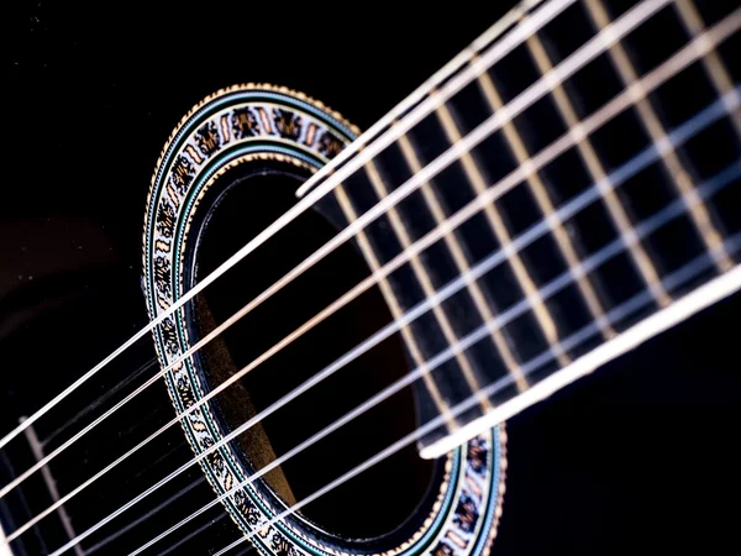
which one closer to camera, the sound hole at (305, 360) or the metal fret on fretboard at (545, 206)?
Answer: The metal fret on fretboard.
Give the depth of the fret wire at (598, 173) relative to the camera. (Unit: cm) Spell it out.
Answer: Nineteen centimetres.
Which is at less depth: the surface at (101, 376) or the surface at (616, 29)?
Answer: The surface at (616, 29).
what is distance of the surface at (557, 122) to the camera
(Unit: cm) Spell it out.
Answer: Nineteen centimetres.
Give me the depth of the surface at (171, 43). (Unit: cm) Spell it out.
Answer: Twenty-six centimetres.
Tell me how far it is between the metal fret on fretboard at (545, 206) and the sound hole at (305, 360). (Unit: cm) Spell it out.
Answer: Nine centimetres.
